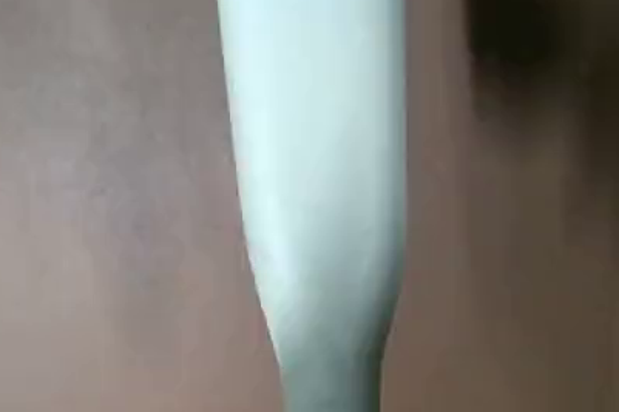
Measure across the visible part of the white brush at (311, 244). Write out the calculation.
Physical size ≈ 3.1 cm
Edge pixels: (247, 246), (403, 242)
Size in pixels = √((403 − 247)² + (246 − 242)²) = 156 px
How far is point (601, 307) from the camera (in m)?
0.284
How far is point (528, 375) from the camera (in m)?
0.305
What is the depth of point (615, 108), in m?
0.243
